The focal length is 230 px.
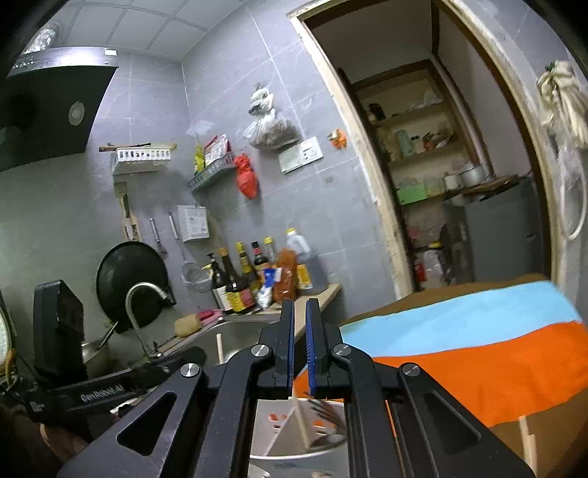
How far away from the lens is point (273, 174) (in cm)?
87.9

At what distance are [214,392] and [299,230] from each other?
32.85 inches

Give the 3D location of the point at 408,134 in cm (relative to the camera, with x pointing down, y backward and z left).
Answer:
(-103.0, -168.4, -102.3)

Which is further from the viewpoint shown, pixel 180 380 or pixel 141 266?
pixel 141 266

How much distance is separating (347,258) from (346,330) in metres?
0.38

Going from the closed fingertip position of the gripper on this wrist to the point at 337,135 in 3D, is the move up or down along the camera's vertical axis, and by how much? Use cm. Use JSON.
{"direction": "up", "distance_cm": 42.3}

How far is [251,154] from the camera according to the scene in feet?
2.97

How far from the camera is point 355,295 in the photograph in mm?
839

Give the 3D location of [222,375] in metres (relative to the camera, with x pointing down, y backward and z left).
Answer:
(0.045, -0.067, 0.026)

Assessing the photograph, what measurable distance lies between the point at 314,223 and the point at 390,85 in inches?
70.97

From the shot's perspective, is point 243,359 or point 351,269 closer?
point 243,359

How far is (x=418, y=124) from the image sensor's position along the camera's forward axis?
1.61 meters

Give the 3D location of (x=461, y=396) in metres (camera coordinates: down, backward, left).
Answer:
(0.190, -0.179, -0.211)

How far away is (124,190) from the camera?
694mm

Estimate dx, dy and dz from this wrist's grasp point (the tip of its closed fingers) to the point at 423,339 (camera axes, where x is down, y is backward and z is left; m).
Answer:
(0.126, -0.198, -0.223)

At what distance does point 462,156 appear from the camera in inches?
58.40

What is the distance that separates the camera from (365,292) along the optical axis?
0.82 metres

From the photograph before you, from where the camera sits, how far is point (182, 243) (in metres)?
0.90

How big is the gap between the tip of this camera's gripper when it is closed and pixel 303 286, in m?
0.70

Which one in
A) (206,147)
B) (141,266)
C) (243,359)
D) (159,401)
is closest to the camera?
(159,401)

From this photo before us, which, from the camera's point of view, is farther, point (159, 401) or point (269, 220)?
point (269, 220)

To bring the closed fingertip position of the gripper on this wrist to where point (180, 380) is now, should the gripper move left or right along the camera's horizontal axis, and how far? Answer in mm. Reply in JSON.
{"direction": "left", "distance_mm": 39}

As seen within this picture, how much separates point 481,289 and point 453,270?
1.30 m

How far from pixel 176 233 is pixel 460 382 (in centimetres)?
103.7

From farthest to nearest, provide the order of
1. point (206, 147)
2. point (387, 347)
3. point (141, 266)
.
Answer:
1. point (206, 147)
2. point (141, 266)
3. point (387, 347)

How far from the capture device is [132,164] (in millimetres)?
664

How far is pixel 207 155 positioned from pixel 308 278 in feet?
2.29
